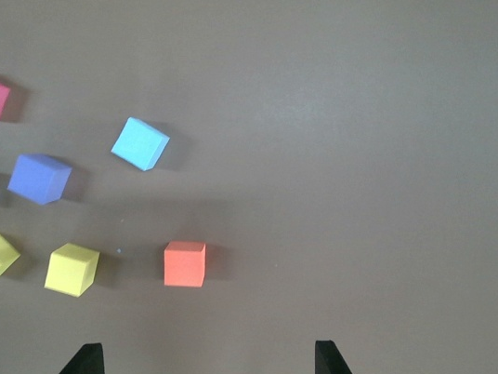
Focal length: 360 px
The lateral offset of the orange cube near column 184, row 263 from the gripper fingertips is 6.5 centimetres to the left.
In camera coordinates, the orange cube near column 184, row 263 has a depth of 58.8 centimetres.
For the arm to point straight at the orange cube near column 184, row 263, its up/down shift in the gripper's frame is 6.5 centimetres down.
